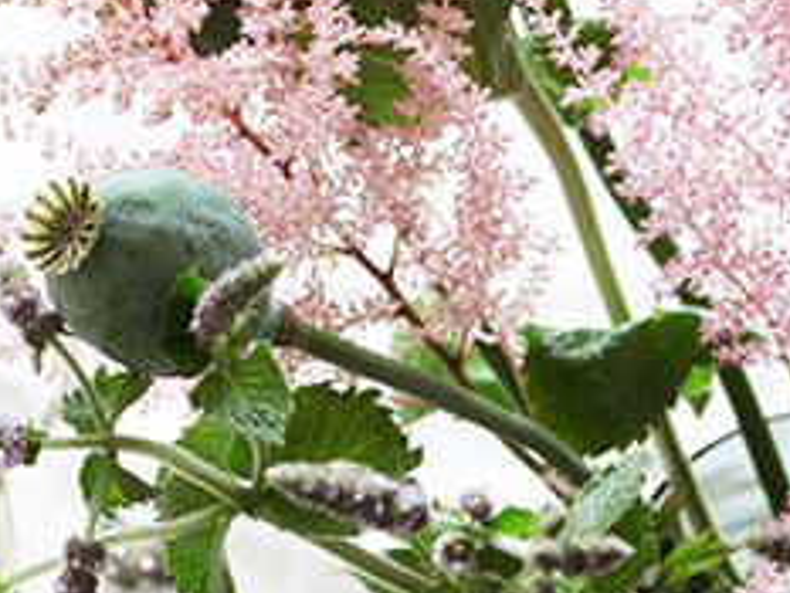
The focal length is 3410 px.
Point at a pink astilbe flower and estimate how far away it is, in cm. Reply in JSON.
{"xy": [242, 76], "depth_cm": 61.3}
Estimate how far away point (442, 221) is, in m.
0.64
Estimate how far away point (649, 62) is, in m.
0.64
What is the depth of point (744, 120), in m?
0.63
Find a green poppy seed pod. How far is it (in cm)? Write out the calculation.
Position in the image: (137, 259)
Edges: (45, 286), (252, 225)
Size in pixels = √((252 − 45)² + (286 − 225)²) = 216 px
True size ≈ 3.7 cm
Depth = focal length × true size / size in pixels = 3410 × 3.7 / 216 = 58.4 cm
